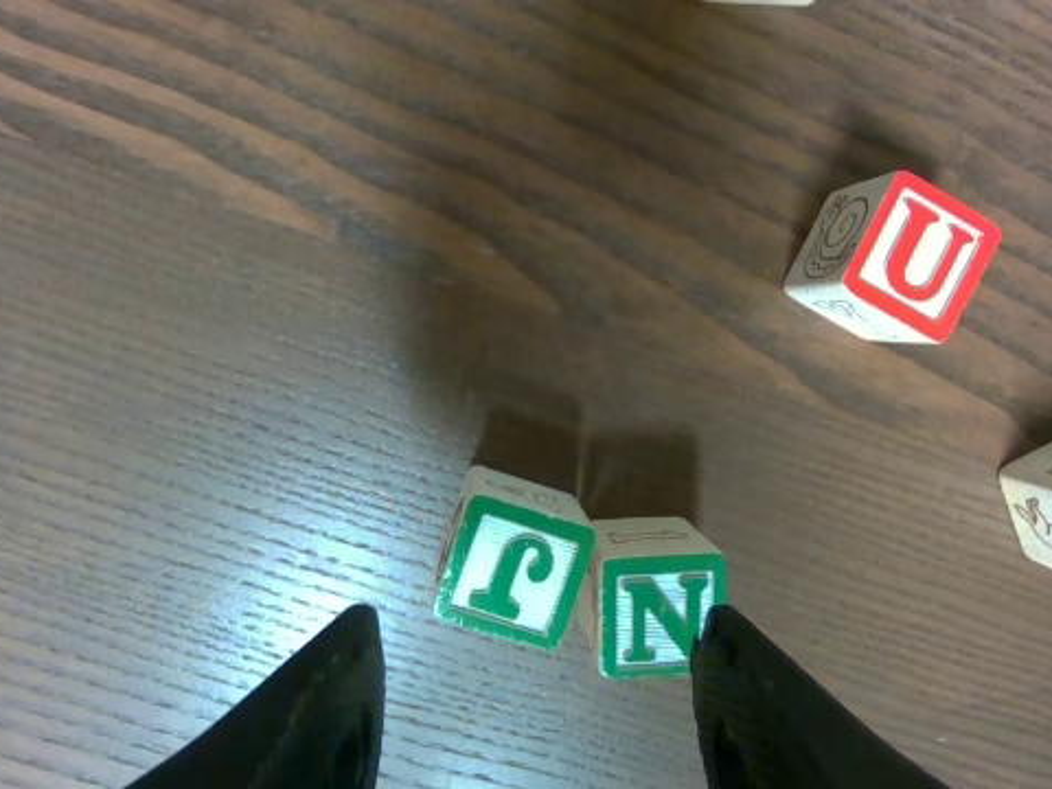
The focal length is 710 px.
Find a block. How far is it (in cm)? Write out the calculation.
Position in the image: (886, 272)
Edge pixels: (818, 219), (969, 299)
Apparent size = sqrt((969 - 818)^2 + (299 - 219)^2) = 171 px
Actual size: about 4.0 cm
Depth = focal length * actual size / apparent size = 710 * 4.0 / 171 = 16.6 cm
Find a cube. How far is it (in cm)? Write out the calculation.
Position in the image: (516, 557)
Edge pixels: (491, 633), (538, 485)
Apparent size = sqrt((538 - 491)^2 + (633 - 485)^2) = 155 px
Actual size: about 3.5 cm
Depth = focal length * actual size / apparent size = 710 * 3.5 / 155 = 16.0 cm
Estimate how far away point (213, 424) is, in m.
0.18
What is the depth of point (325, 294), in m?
0.18
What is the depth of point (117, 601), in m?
0.18
